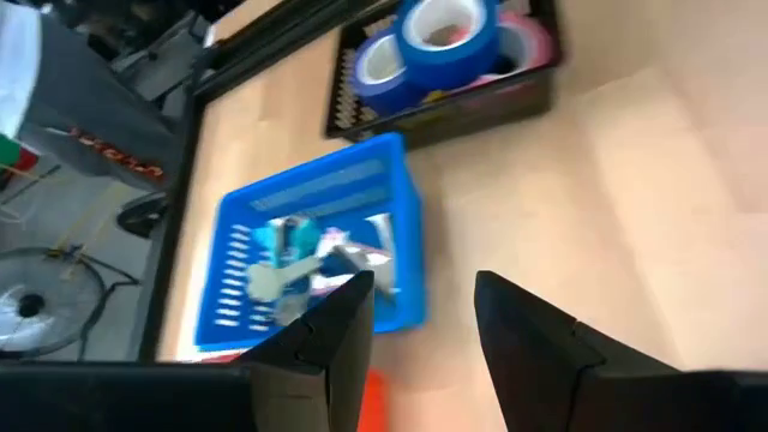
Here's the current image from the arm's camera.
Depth-wise, along the approach, the blue basket at pixel (353, 185) lies in front of the fingers by sixteen centimetres.
Relative to my fingers, the blue basket at pixel (353, 185) is on my left.
Measured from the fingertips in the gripper frame, the black basket at pixel (492, 103) lies five centimetres right, four centimetres up and fifteen centimetres forward.
